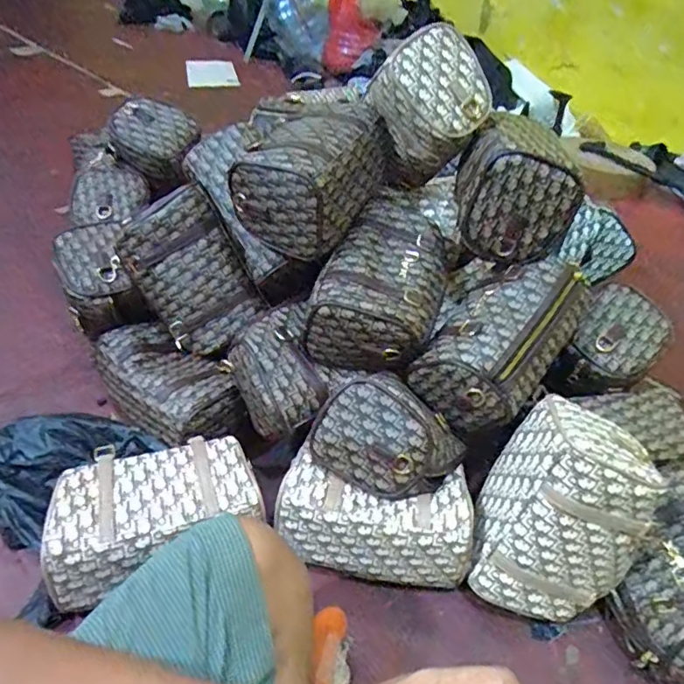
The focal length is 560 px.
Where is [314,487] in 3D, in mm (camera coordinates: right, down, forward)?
(-32, 167, 646)

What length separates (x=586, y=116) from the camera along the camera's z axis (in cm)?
208.3

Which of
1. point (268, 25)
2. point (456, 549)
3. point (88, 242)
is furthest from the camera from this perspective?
point (268, 25)

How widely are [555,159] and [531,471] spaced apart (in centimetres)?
35.0

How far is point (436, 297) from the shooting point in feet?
2.374

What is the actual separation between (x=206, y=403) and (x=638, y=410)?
574mm

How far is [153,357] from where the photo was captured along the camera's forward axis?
83.8 centimetres

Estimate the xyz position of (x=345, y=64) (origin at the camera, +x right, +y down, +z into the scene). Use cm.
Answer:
(1.6, -114.4, 232.6)

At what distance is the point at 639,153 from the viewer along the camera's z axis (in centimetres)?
185.6

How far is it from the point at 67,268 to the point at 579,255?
826mm

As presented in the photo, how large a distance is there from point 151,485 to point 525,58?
2.268 metres

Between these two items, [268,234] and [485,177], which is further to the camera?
[268,234]

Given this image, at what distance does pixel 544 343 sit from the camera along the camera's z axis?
0.660 m

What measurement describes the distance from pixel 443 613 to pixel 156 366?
20.03 inches

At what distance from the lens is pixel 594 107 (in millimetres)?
2103

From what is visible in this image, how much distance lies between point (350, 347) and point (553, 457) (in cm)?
26.9

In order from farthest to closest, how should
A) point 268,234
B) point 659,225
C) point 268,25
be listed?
point 268,25, point 659,225, point 268,234

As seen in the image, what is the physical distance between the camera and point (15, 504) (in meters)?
0.709

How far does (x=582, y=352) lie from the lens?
0.750m

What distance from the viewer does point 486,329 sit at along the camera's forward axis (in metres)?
0.656

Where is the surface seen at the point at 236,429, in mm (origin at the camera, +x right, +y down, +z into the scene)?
(-149, 125, 801)

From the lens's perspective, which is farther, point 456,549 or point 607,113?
point 607,113
